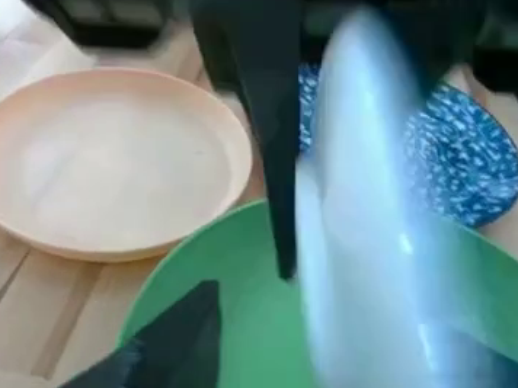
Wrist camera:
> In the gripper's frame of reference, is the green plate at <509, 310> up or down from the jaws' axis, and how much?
Down: 91 millimeters.
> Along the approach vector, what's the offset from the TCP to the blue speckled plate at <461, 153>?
291 millimeters.
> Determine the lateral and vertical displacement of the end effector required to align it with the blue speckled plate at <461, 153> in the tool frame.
Right: 170 millimeters; down: 27 millimeters.
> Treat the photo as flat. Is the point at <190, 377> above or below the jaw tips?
Below.
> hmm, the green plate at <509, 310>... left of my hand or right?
Right.
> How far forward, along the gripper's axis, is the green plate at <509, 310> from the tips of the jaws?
147 millimeters.
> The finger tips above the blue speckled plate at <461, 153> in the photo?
No.
